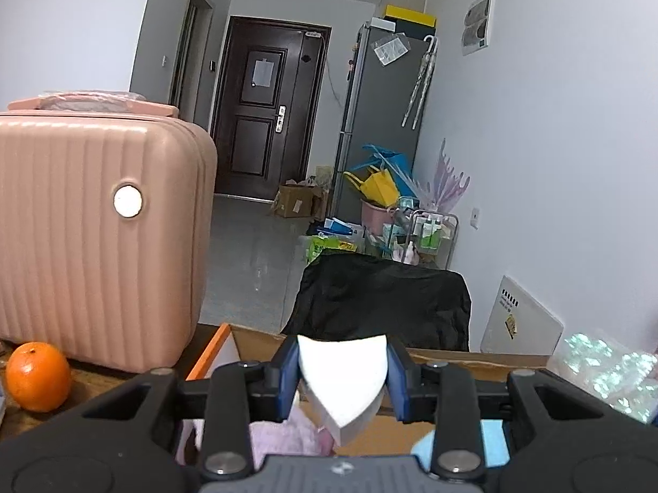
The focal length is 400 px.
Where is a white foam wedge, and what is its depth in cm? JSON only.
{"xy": [342, 373], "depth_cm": 12.4}
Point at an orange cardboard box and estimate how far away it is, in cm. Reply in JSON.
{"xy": [211, 355], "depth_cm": 29.5}
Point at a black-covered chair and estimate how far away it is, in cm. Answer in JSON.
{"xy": [379, 303], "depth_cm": 116.5}
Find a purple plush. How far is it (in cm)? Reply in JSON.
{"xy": [283, 437], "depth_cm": 18.9}
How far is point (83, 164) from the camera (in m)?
0.261
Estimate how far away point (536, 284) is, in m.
1.230
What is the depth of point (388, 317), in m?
1.160
